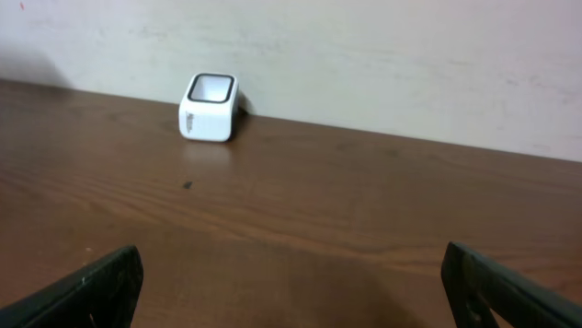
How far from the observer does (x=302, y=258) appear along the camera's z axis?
30.8 centimetres

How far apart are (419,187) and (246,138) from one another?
29.2 cm

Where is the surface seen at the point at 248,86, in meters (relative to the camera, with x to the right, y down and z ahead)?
(-0.085, -0.156, 0.598)

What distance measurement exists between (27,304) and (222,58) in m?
0.578

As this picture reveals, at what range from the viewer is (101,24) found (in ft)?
1.936

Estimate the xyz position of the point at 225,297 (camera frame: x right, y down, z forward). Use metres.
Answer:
(-0.058, 0.118, 0.264)

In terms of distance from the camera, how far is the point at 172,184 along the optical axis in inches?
15.63

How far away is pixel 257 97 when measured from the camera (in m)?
0.606

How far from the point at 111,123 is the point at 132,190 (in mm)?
230

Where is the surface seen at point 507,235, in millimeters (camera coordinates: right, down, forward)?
(264, 87, 363)

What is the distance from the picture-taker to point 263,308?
0.847 ft

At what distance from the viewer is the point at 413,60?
0.520m

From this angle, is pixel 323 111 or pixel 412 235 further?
pixel 323 111

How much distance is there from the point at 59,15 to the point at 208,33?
0.323 m

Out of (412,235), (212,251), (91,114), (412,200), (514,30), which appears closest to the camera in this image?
(212,251)

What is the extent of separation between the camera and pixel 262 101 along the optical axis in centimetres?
60.8

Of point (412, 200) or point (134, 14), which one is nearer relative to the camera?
point (412, 200)

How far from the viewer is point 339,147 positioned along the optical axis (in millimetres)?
526

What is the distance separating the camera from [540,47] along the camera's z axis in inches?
18.82

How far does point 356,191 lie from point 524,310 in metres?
0.353

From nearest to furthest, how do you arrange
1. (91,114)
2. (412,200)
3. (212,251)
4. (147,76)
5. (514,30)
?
1. (212,251)
2. (412,200)
3. (514,30)
4. (91,114)
5. (147,76)

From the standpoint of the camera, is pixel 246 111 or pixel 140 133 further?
pixel 246 111

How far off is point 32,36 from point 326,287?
790 millimetres
